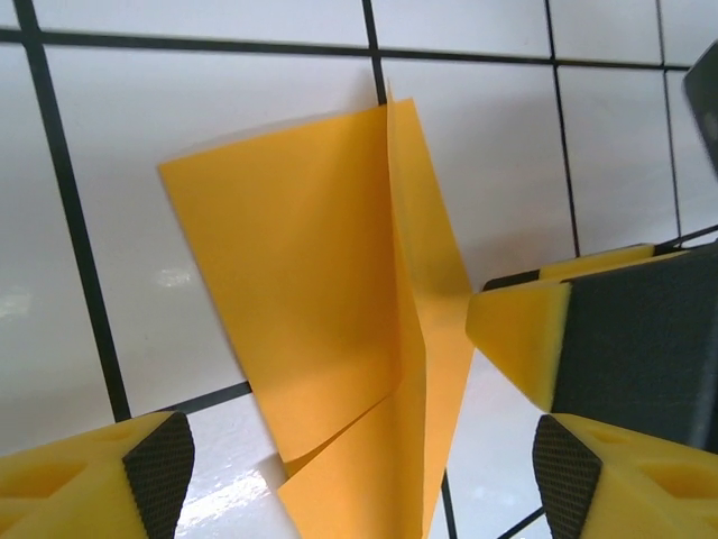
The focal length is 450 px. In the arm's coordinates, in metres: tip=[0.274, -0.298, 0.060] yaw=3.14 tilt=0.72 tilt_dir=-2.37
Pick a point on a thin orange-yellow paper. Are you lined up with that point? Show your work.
Thin orange-yellow paper: pixel (320, 238)
Spot straight below the gripper: (275, 385)
Error right in the picture: about 0.015 m
Error up in the picture: about 0.046 m
Picture right, in the arm's axes = (cos(yaw), sin(yaw)) = (cos(3.14), sin(3.14)) = (-1.000, 0.002)
Picture up, in the arm's axes = (-sin(yaw), cos(yaw)) = (-0.002, -1.000)
Move = error right * picture right + error up * picture up = 0.015 * (-1.000, 0.002) + 0.046 * (-0.002, -1.000) = (-0.015, -0.046) m
New position = tip + move = (0.274, -0.298) + (-0.015, -0.046) = (0.259, -0.344) m
Distance to move = sqrt((-0.015)^2 + (-0.046)^2) = 0.048 m
Lined up (within 0.02 m)? 0.048 >= 0.02, so no
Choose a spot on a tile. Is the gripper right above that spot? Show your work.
Tile: pixel (614, 109)
Spot straight below the gripper: (275, 385)
Error right in the picture: about 0.182 m
Error up in the picture: about 0.120 m
Picture right, in the arm's axes = (cos(yaw), sin(yaw)) = (cos(3.14), sin(3.14)) = (-1.000, 0.002)
Picture up, in the arm's axes = (-sin(yaw), cos(yaw)) = (-0.002, -1.000)
Move = error right * picture right + error up * picture up = 0.182 * (-1.000, 0.002) + 0.120 * (-0.002, -1.000) = (-0.182, -0.120) m
New position = tip + move = (0.274, -0.298) + (-0.182, -0.120) = (0.092, -0.418) m
Distance to move = sqrt((-0.182)^2 + (-0.120)^2) = 0.218 m
Lined up (within 0.02 m)? 0.218 >= 0.02, so no
